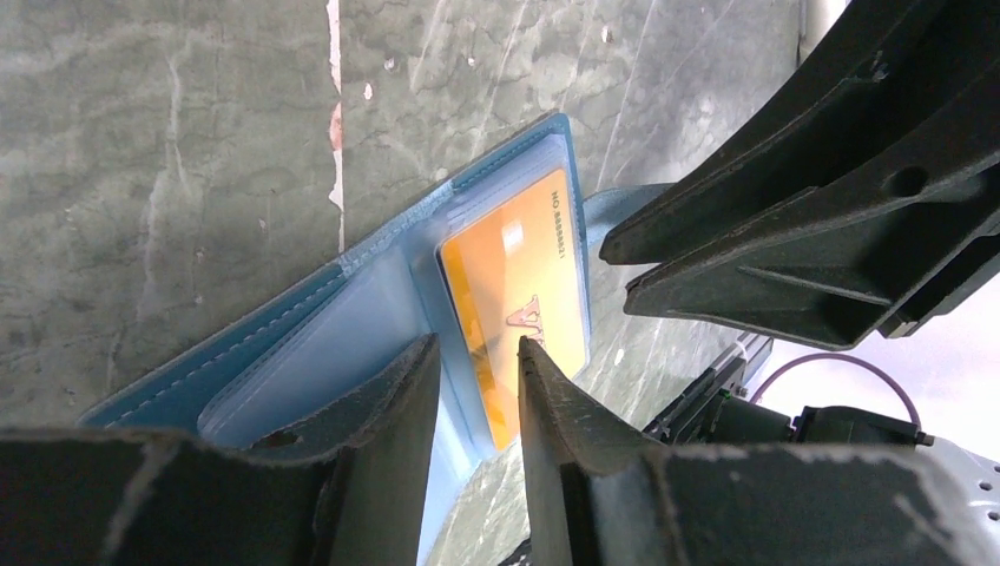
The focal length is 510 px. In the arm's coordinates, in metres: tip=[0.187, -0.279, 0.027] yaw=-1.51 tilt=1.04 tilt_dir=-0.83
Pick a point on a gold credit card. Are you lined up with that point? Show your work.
Gold credit card: pixel (508, 258)
Spot straight below the gripper: (468, 342)
Offset right in the picture ≈ 0.015 m
Offset up in the picture ≈ 0.023 m
Picture right, in the arm's axes = (cos(yaw), sin(yaw)) = (cos(-1.51), sin(-1.51)) = (0.061, -0.998)
Picture up, in the arm's axes = (-sin(yaw), cos(yaw)) = (0.998, 0.061)
Move = offset right * picture right + offset up * picture up = 0.015 * (0.061, -0.998) + 0.023 * (0.998, 0.061) = (0.024, -0.014) m
Target = tip + move = (0.187, -0.279) + (0.024, -0.014) = (0.211, -0.293) m
Distance to move = sqrt(0.024^2 + (-0.014)^2) = 0.028 m
Lined up (within 0.02 m)? 0.028 >= 0.02, so no
